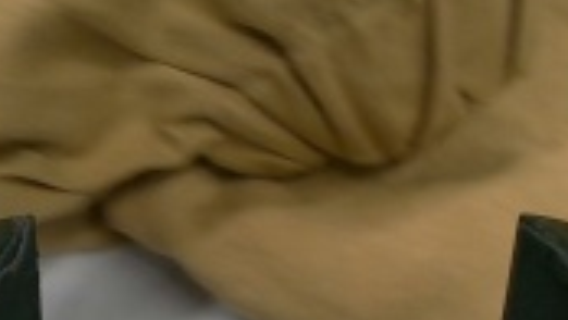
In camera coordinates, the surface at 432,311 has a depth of 0.125 m.
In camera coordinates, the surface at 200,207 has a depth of 0.131 m.
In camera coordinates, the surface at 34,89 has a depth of 0.110 m.
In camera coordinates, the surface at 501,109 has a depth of 0.172 m.
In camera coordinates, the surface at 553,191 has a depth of 0.159 m.
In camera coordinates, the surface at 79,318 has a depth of 0.138 m.
